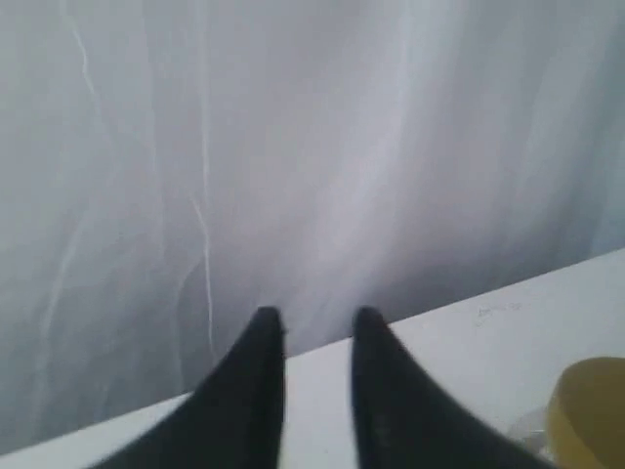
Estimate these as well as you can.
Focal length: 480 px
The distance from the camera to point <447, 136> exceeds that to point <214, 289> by 9.7 cm.
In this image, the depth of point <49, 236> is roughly 36.6 cm.
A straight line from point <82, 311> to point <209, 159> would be 16.0 cm long.
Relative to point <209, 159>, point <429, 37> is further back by 7.0 cm.
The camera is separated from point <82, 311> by 39.0 cm.
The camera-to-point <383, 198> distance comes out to 54.3 cm.
